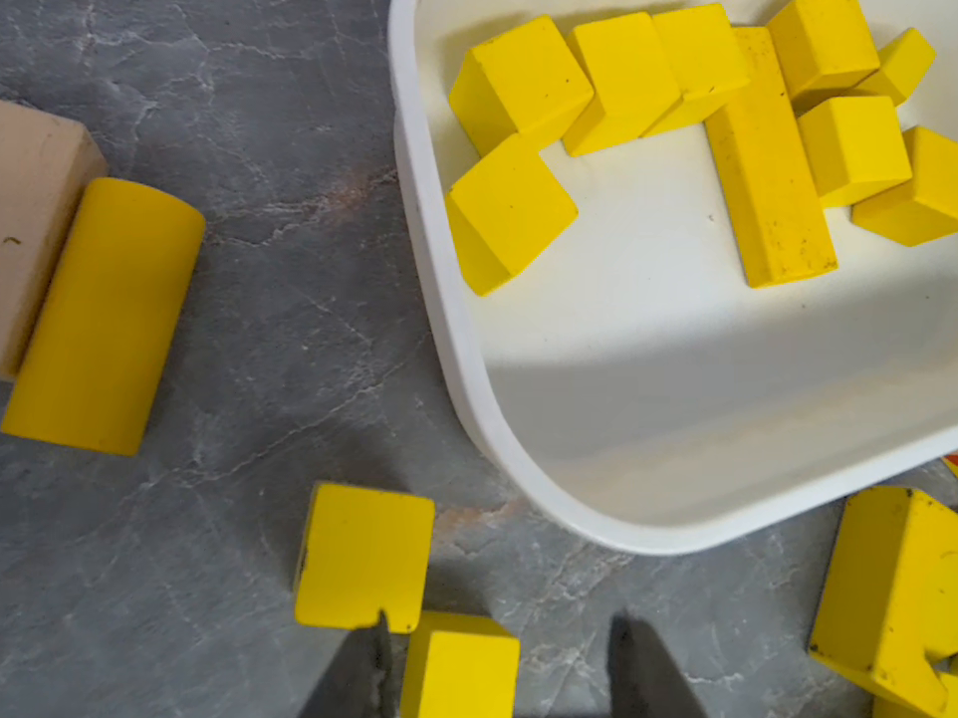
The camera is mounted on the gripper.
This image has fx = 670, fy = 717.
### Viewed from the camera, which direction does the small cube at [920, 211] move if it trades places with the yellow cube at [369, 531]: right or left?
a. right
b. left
b

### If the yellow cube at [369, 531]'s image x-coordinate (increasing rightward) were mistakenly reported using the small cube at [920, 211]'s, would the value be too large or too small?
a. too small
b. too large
b

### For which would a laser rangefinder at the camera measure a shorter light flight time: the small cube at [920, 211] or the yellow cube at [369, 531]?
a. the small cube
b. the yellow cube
b

